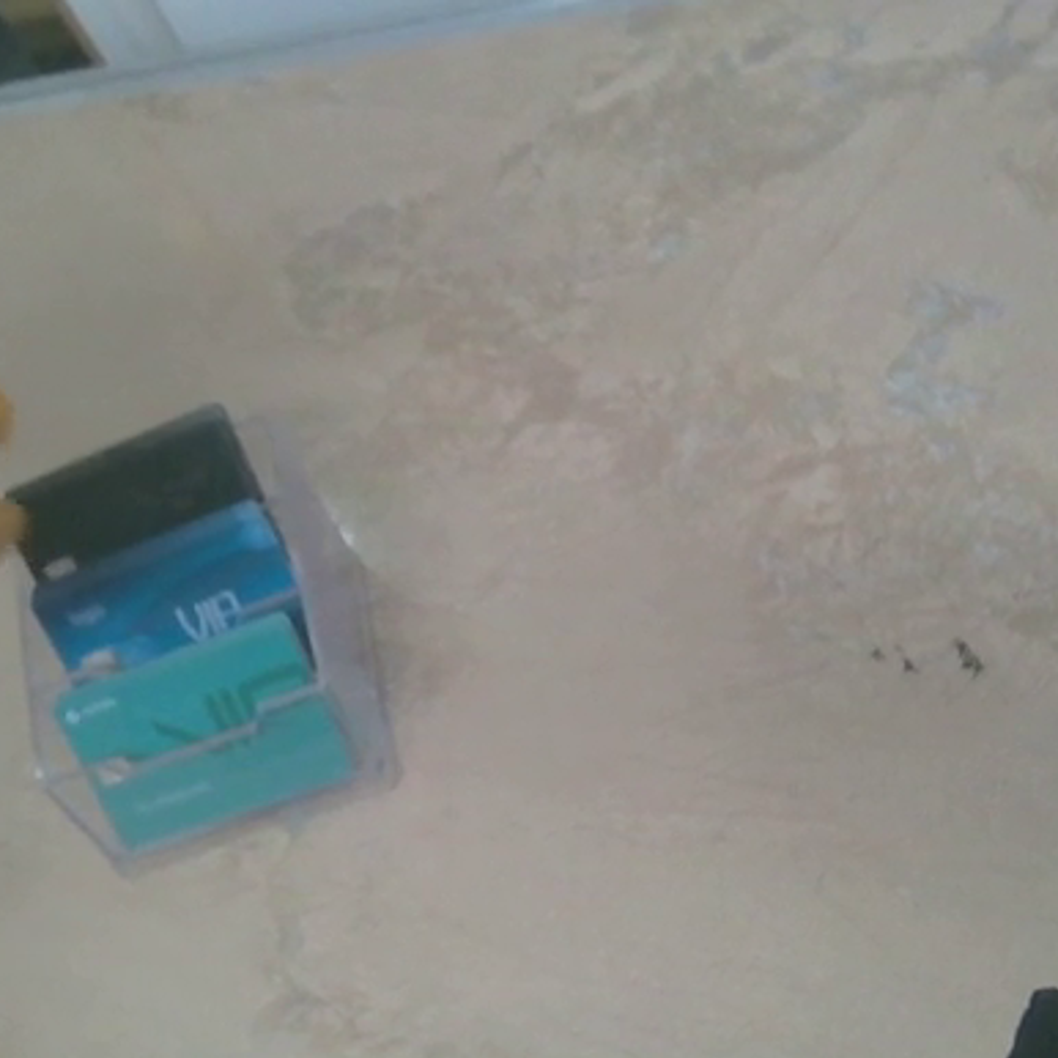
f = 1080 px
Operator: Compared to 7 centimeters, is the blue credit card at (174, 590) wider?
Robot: no
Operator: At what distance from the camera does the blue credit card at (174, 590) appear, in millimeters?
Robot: 354 millimeters, roughly.
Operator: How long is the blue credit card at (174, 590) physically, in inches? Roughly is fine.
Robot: 3 inches end to end.
